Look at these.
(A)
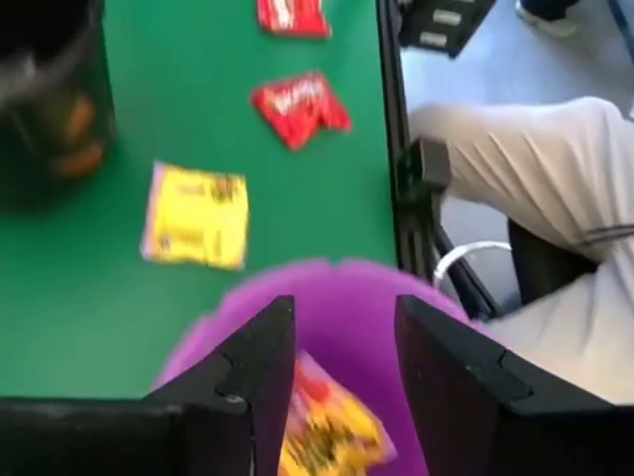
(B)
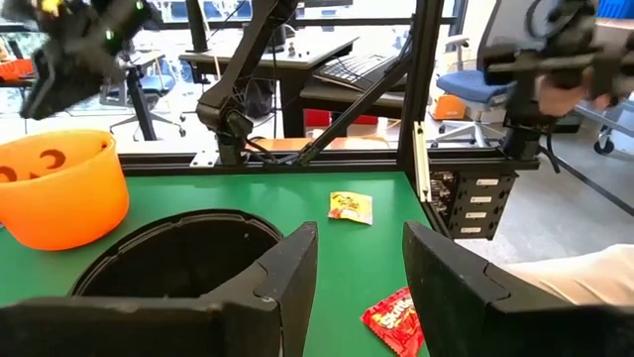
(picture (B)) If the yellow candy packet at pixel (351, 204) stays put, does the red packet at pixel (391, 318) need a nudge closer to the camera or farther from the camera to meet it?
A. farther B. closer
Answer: A. farther
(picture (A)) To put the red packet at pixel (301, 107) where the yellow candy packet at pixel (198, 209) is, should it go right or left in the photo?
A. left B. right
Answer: A. left
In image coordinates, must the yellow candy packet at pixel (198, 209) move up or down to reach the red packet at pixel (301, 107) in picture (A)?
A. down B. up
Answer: B. up
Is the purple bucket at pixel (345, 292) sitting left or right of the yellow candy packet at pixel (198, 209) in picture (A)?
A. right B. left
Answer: A. right
